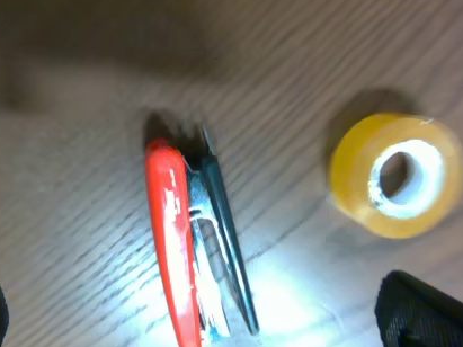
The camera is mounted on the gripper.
How far would my fingertips travel in a straight line to get to the yellow tape roll located at (x=400, y=215) in inches? Leave out the unit.
4.9
